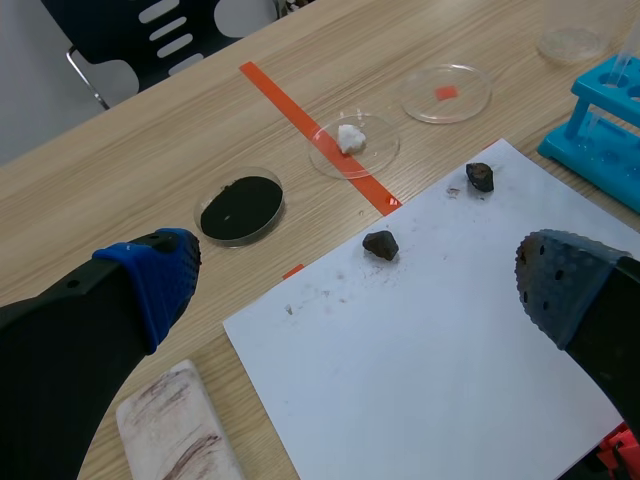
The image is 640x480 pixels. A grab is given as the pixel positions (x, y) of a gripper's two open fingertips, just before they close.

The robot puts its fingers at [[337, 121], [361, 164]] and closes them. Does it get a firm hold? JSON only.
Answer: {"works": true}

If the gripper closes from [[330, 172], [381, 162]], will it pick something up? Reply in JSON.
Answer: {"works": false, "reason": "misses"}

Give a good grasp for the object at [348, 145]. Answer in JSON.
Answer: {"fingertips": [[327, 146], [375, 136]]}

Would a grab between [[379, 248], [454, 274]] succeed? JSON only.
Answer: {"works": false, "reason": "finger_hits_object"}

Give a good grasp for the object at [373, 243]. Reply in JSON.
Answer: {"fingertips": [[371, 267], [391, 229]]}

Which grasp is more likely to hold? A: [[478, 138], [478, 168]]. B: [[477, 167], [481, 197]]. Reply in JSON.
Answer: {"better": "B", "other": "misses"}

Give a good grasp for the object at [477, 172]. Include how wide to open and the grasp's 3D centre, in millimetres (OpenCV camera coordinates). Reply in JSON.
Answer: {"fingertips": [[473, 158], [481, 208]], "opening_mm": 57, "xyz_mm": [133, -56, 338]}

